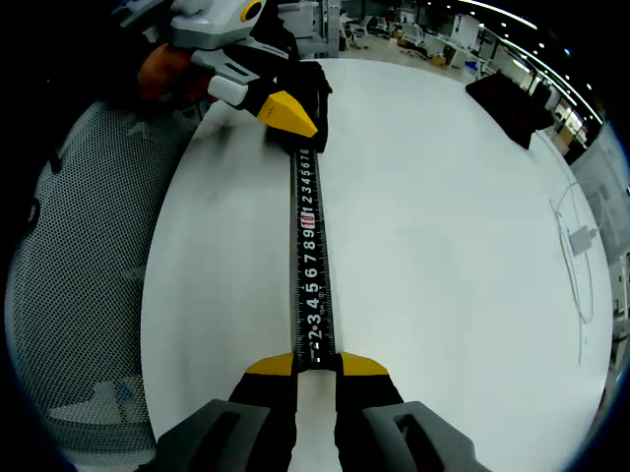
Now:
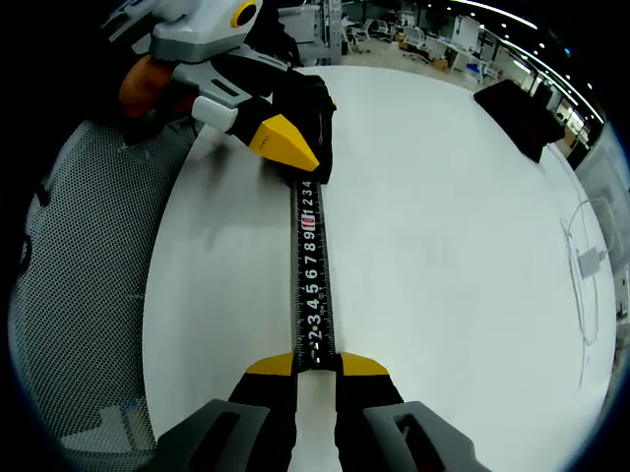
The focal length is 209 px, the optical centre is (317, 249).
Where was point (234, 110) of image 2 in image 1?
[245, 87]
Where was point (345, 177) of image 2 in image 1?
[339, 151]
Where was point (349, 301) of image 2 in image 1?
[343, 254]
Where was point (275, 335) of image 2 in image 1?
[270, 286]
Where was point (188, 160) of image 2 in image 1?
[194, 139]
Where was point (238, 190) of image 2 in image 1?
[241, 161]
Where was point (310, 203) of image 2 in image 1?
[307, 169]
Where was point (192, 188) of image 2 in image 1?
[197, 162]
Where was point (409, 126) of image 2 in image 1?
[400, 111]
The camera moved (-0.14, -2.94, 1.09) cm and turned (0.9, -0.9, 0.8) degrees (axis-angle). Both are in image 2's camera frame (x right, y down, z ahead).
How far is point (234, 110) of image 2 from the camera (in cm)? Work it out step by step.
Match in image 1: (245, 87)
Lens distortion: too large to triangulate
Depth by eye ≈ 11.2 cm
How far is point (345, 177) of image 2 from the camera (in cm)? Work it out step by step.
Match in image 1: (339, 151)
Lens distortion: too large to triangulate
Depth by eye ≈ 17.8 cm
